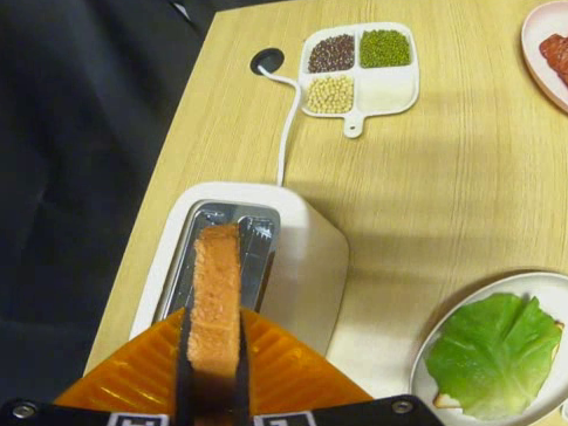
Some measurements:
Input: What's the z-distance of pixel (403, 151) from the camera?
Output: 41.9 centimeters from the camera.
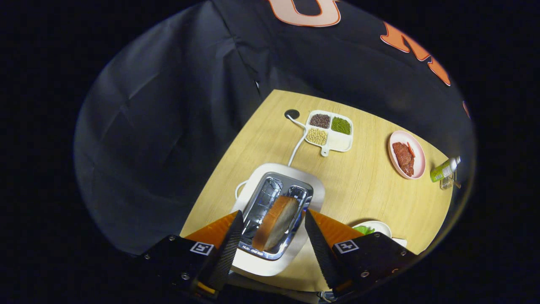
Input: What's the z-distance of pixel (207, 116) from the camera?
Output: 73.4 centimeters from the camera.
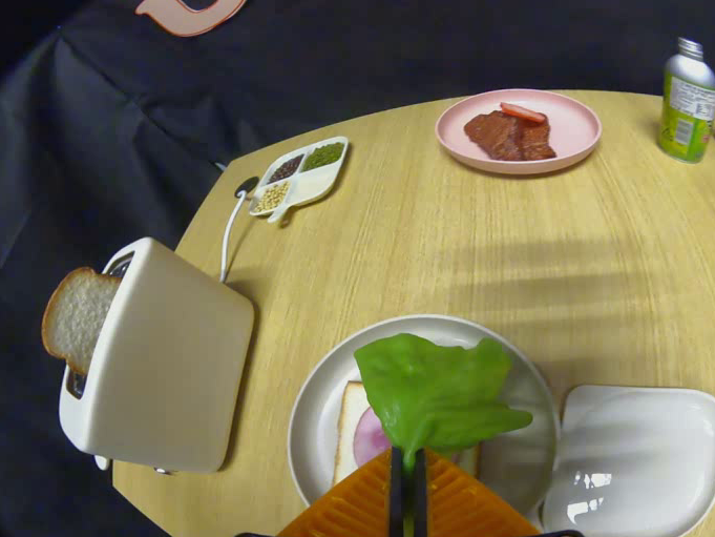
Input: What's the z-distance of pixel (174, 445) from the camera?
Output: 23.6 centimeters from the camera.
